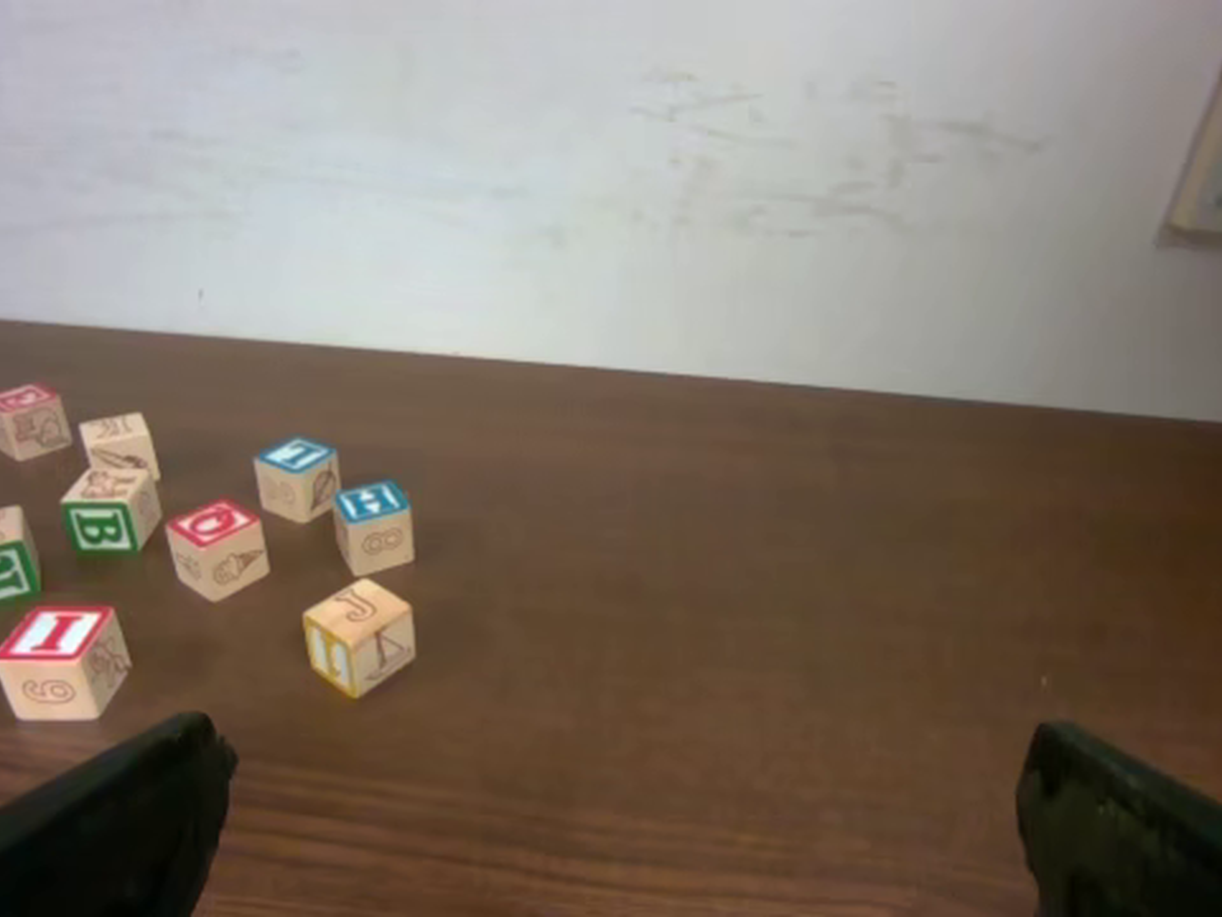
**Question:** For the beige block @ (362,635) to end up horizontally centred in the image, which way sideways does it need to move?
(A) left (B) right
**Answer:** B

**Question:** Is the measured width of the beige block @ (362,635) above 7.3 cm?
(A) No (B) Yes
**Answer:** A

